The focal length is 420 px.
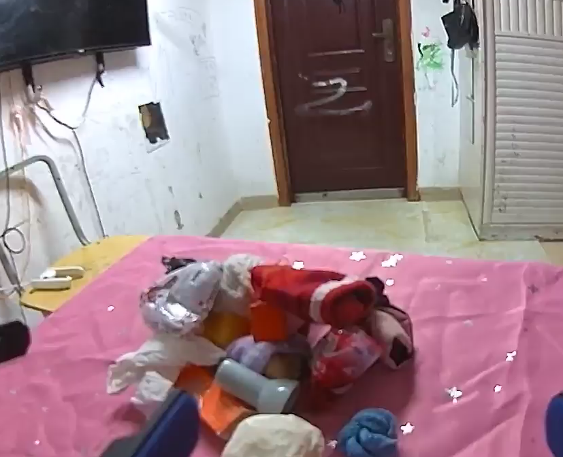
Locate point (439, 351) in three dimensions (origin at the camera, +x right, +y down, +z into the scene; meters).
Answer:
(0.111, 0.088, 0.275)

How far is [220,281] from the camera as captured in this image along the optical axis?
29.0cm

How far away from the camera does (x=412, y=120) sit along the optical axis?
2.364m

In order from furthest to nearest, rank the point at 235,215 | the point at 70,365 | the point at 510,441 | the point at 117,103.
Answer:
the point at 235,215 > the point at 117,103 > the point at 70,365 > the point at 510,441

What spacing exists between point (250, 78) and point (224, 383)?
2518mm

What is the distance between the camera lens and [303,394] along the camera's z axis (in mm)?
245

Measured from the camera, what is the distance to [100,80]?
4.830 feet

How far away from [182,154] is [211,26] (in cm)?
92.3

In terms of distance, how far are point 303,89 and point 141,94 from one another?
1.103m

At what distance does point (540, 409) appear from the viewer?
0.202 metres

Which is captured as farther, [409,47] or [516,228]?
[409,47]

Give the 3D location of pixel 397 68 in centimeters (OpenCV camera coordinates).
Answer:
(64.3, -97.3, 231.1)

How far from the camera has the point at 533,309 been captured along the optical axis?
29.2cm

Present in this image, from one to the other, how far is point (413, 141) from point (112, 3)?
72.32 inches

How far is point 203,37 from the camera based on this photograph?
234.1 centimetres

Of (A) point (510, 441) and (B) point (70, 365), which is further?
(B) point (70, 365)

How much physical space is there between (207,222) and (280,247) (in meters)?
1.994

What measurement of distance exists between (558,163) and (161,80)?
1.961 meters

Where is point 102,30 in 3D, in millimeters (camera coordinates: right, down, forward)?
(-707, -750, 1360)

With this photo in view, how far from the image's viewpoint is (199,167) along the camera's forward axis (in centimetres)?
233.5

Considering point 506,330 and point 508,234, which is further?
point 508,234

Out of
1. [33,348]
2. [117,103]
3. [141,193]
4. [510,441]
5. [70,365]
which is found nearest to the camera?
[510,441]

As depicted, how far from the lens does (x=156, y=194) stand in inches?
74.95
